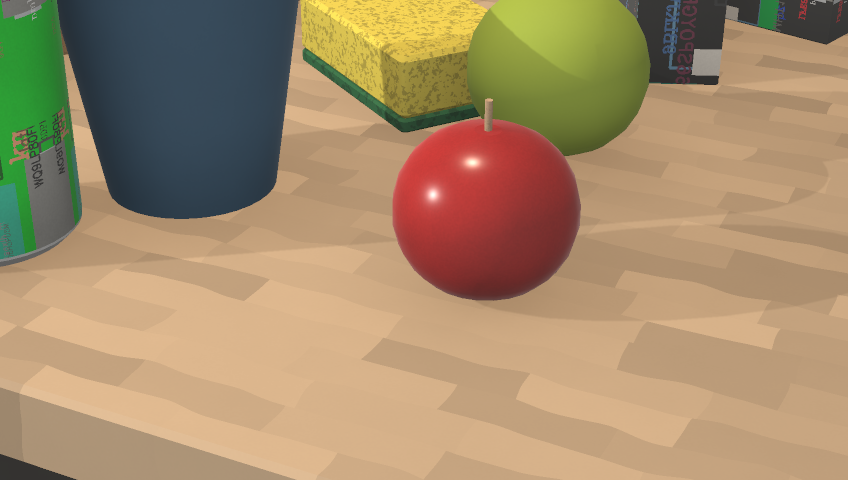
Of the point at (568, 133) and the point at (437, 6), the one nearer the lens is the point at (568, 133).
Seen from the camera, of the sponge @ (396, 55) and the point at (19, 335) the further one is the sponge @ (396, 55).
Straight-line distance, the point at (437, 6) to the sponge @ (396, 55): 6.1 centimetres.
